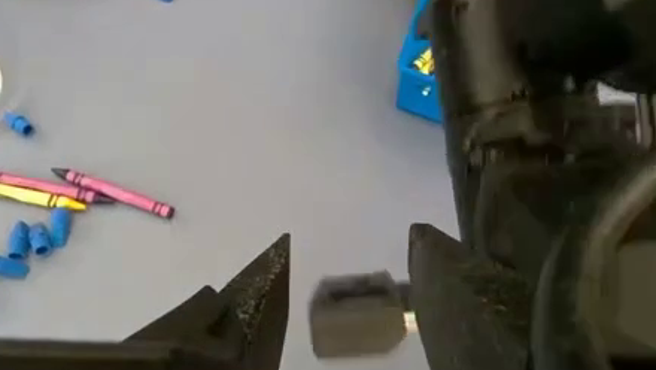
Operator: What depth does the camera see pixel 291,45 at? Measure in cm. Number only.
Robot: 42.3
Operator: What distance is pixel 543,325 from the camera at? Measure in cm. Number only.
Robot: 6.5
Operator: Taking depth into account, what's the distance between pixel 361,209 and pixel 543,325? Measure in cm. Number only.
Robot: 29.0
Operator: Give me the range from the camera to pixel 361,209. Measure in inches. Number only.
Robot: 14.0
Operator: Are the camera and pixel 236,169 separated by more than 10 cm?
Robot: Yes
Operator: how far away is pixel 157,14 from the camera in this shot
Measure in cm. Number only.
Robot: 41.7
